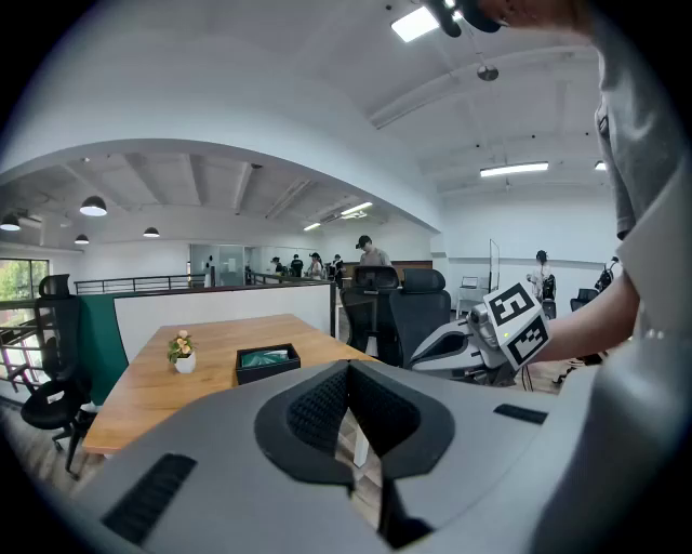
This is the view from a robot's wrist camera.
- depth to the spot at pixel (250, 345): 73 cm
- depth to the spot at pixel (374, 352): 116 cm
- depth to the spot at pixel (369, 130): 201 cm
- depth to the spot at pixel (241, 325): 99 cm
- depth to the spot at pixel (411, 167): 277 cm
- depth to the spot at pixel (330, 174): 162 cm
